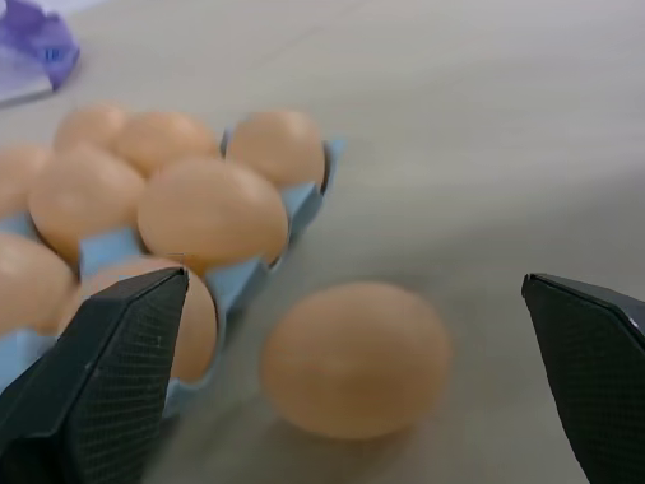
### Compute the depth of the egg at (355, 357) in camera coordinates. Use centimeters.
11.6cm

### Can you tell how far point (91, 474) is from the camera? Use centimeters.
6.0cm

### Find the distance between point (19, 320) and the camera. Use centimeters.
13.7cm

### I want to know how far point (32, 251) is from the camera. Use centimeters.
15.1cm

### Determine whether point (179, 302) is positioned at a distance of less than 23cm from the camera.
Yes

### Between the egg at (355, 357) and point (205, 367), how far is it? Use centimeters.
4.5cm

